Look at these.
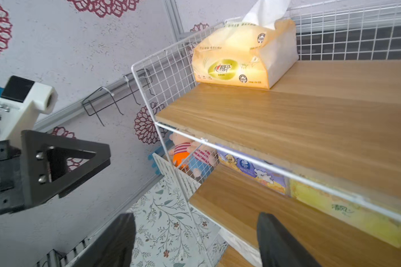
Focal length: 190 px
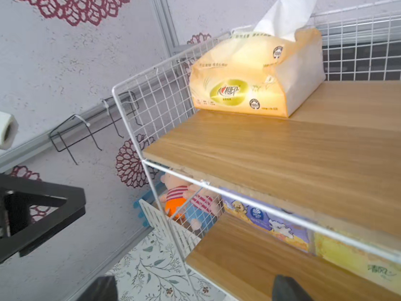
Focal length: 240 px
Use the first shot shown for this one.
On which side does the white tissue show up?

right

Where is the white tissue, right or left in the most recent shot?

right

